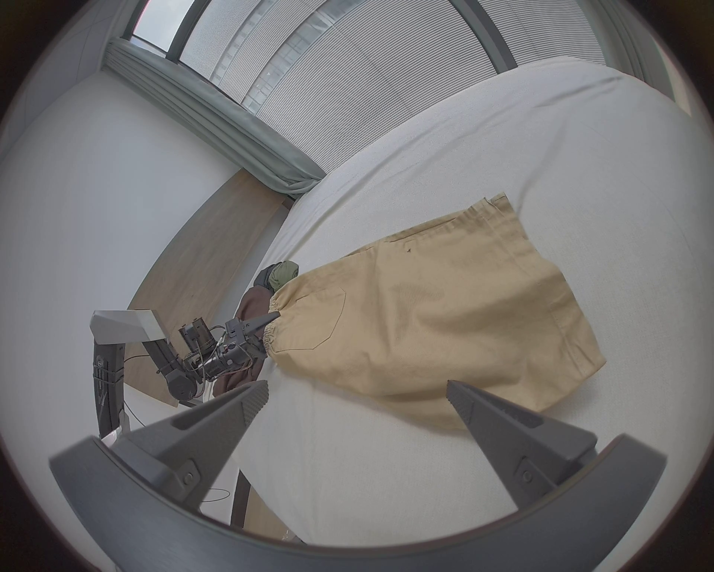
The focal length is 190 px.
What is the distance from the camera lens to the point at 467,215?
232 mm

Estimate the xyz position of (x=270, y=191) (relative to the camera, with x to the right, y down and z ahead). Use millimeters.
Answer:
(-612, -675, 1230)

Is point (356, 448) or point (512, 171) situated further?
point (512, 171)

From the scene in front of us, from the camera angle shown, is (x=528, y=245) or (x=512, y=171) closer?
(x=528, y=245)

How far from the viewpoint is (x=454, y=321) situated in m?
0.171

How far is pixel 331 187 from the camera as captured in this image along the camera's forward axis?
33.95 inches

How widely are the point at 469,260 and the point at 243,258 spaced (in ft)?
3.689

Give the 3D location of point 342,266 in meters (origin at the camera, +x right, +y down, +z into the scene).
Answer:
(-0.025, -0.035, 0.336)

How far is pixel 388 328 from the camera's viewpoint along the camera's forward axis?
20.0cm

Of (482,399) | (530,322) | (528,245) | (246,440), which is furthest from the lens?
(246,440)

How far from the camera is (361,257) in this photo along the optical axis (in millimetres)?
320

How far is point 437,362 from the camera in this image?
15.6 centimetres

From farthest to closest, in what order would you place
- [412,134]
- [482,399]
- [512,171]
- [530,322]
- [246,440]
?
1. [412,134]
2. [246,440]
3. [512,171]
4. [530,322]
5. [482,399]

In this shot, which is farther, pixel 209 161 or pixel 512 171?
pixel 209 161

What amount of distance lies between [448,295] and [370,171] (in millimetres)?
597

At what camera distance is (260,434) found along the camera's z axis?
0.296m

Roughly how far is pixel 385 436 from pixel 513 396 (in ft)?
0.427

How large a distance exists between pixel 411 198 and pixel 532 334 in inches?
12.79

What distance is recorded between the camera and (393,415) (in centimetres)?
17.8

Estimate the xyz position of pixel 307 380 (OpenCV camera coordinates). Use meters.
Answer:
(-0.081, 0.154, 0.294)

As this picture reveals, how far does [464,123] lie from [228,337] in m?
0.778

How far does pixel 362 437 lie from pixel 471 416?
166 millimetres

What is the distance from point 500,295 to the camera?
5.90 inches
